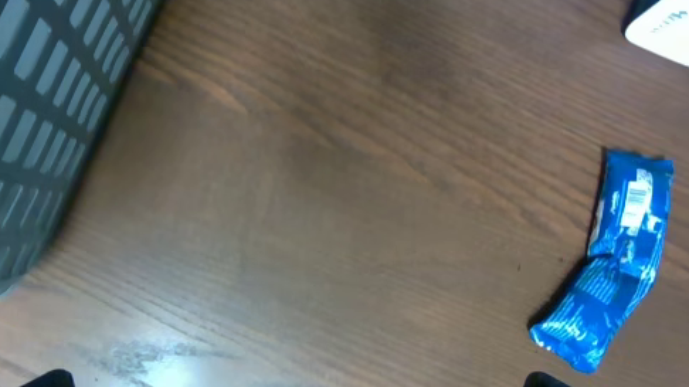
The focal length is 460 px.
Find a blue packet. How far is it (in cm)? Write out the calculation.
Position in the image: (610, 288)
Edges: (567, 362), (655, 159)
Apparent size = sqrt((655 - 567)^2 + (362 - 159)^2) = 221 px
Physical size: about 18.6 cm
Distance = focal length * physical size / apparent size = 460 * 18.6 / 221 = 38.7 cm
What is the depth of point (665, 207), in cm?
36.4
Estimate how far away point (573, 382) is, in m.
0.388
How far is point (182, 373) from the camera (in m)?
0.360
